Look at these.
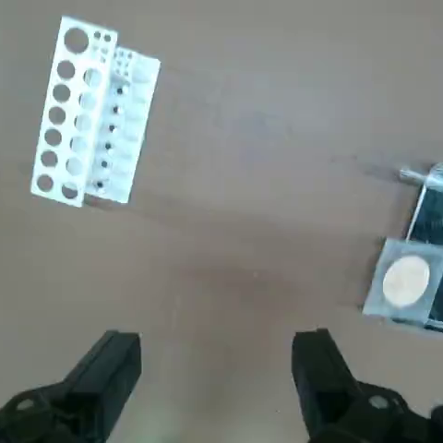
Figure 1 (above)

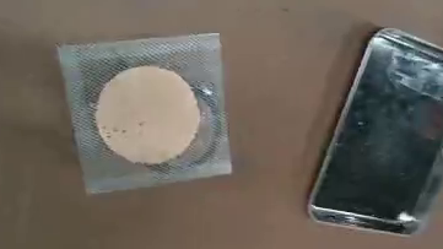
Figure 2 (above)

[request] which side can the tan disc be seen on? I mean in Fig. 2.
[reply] left
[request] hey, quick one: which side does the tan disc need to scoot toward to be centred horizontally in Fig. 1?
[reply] left
